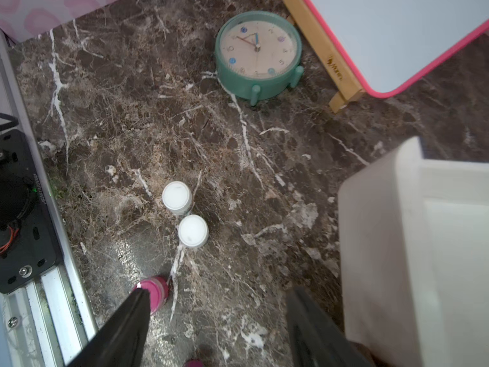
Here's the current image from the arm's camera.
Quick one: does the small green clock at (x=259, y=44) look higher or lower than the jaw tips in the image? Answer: higher
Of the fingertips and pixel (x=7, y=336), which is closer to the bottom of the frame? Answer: pixel (x=7, y=336)
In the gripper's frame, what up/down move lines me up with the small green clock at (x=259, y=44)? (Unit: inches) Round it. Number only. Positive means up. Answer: 4
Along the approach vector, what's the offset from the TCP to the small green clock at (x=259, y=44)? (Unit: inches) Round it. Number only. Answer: 12
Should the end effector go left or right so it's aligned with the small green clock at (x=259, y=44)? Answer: right
